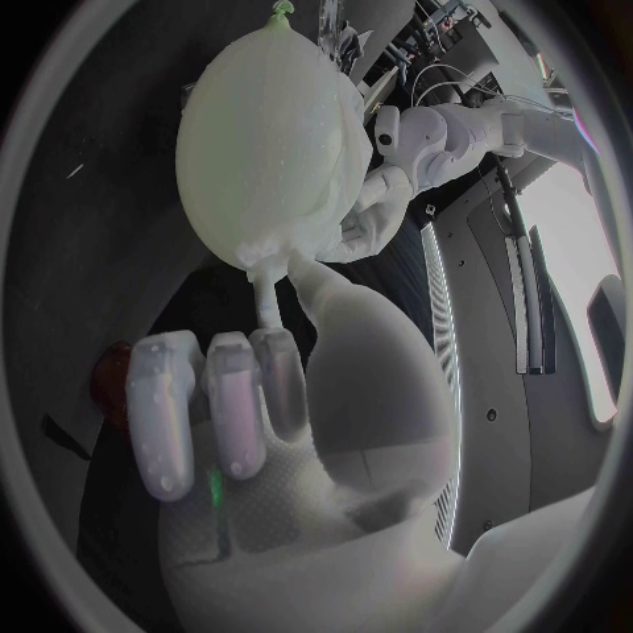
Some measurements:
Input: Which is farther from the spot the photo was taken from, the surface at (412, 280) or the surface at (439, 201)?
Output: The surface at (439, 201) lies farther out.
Input: Which is farther from the spot the photo was taken from, the surface at (445, 198) or the surface at (437, 317)?
Output: The surface at (445, 198) lies farther out.
Input: Which is farther from the spot the photo was taken from, the surface at (182, 216) or the surface at (455, 234)?
Output: The surface at (455, 234) lies farther out.
Input: Based on this photo, what's the distance between the surface at (393, 251) and the surface at (439, 201), in metres?
Output: Around 1.59 metres.
Input: What's the depth to the surface at (393, 251), in metres?
Output: About 1.45 metres from the camera.
Input: How far do you reckon the surface at (437, 317) is from the surface at (455, 234), in metres?
Output: Best guess: 1.01 metres.
